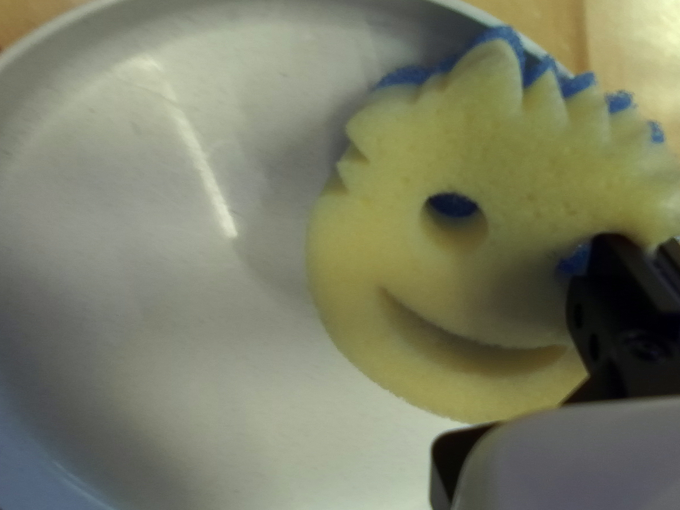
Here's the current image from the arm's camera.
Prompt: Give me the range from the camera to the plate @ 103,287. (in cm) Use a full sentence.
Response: In this image, the depth of the plate @ 103,287 is roughly 21.0 cm.

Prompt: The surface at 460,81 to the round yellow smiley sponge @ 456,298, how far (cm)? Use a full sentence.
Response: The distance separating the surface at 460,81 and the round yellow smiley sponge @ 456,298 is roughly 5.7 cm.

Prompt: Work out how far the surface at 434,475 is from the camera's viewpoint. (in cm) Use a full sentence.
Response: Measured from the camera, the surface at 434,475 is 9.5 cm away.

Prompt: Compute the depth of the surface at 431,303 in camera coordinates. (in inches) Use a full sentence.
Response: The distance from the camera to the surface at 431,303 is 6.4 in.

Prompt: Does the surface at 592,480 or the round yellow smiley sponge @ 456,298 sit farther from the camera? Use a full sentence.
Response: Of the pair the surface at 592,480 and the round yellow smiley sponge @ 456,298, the one farther out is the round yellow smiley sponge @ 456,298.

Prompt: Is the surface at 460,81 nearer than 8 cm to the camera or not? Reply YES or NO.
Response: NO

